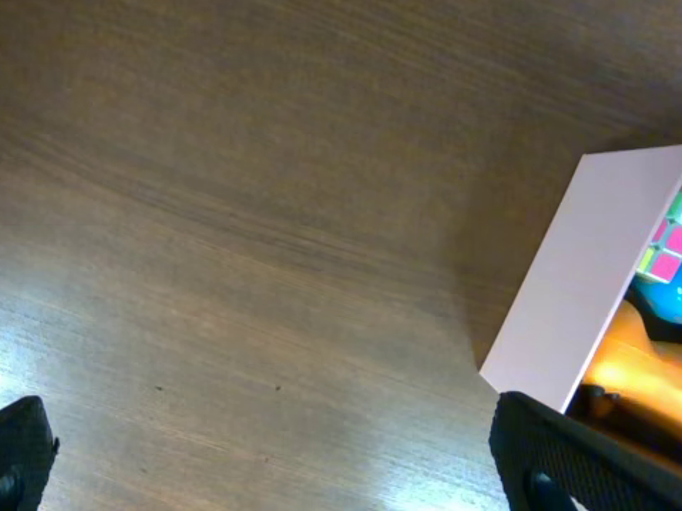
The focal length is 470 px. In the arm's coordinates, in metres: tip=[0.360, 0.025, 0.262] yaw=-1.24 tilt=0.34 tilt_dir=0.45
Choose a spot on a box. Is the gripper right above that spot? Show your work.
Box: pixel (625, 187)
Where the gripper would land: (291, 256)
Offset right in the picture ≈ 0.210 m
Offset up in the picture ≈ 0.056 m
Picture right, in the arm's axes = (cos(yaw), sin(yaw)) = (cos(-1.24), sin(-1.24)) = (0.325, -0.946)
Picture up, in the arm's axes = (-sin(yaw), cos(yaw)) = (0.946, 0.325)
Move = offset right × picture right + offset up × picture up = 0.210 × (0.325, -0.946) + 0.056 × (0.946, 0.325) = (0.121, -0.180) m
New position = tip + move = (0.360, 0.025) + (0.121, -0.180) = (0.481, -0.155) m
Distance to move = √(0.121² + (-0.180)²) = 0.217 m
Lined up (within 0.02 m)? 0.217 ≥ 0.02, so no
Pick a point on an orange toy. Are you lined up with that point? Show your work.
Orange toy: pixel (669, 381)
Where the gripper would land: (291, 256)
Offset right in the picture ≈ 0.253 m
Offset up in the picture ≈ -0.071 m
Picture right, in the arm's axes = (cos(yaw), sin(yaw)) = (cos(-1.24), sin(-1.24)) = (0.325, -0.946)
Picture up, in the arm's axes = (-sin(yaw), cos(yaw)) = (0.946, 0.325)
Move = offset right × picture right + offset up × picture up = 0.253 × (0.325, -0.946) + (-0.071) × (0.946, 0.325) = (0.015, -0.262) m
New position = tip + move = (0.360, 0.025) + (0.015, -0.262) = (0.375, -0.237) m
Distance to move = √(0.015² + (-0.262)²) = 0.262 m
Lined up (within 0.02 m)? 0.262 ≥ 0.02, so no
